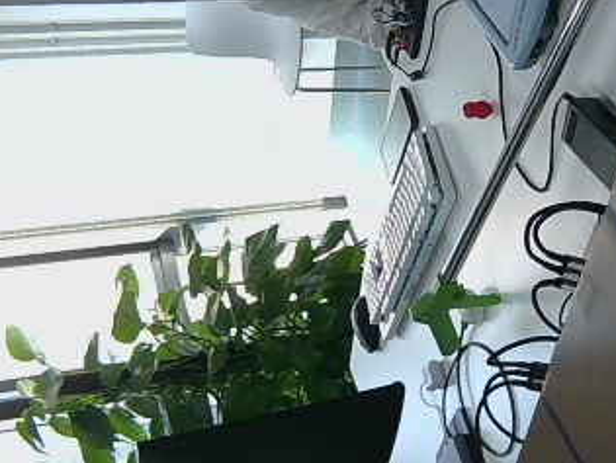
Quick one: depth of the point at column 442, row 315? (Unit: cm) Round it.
110 centimetres
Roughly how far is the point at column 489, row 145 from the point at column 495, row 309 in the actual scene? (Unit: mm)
208 millimetres
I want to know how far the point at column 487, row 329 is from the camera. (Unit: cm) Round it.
116 centimetres
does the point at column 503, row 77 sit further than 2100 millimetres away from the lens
nope
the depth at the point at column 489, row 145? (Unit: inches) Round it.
43 inches
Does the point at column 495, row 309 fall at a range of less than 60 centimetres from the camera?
nope
